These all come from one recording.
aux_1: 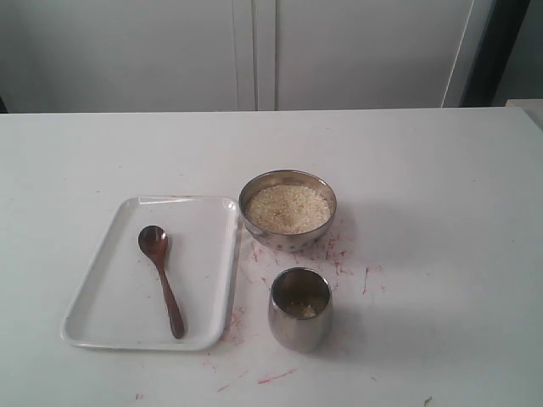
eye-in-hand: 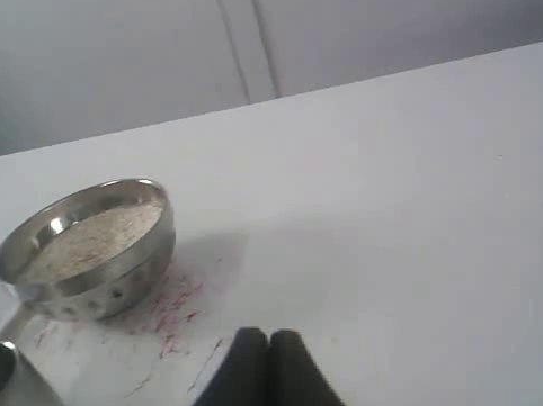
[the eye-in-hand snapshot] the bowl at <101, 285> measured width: 12.5 cm
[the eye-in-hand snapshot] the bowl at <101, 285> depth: 38.7 cm
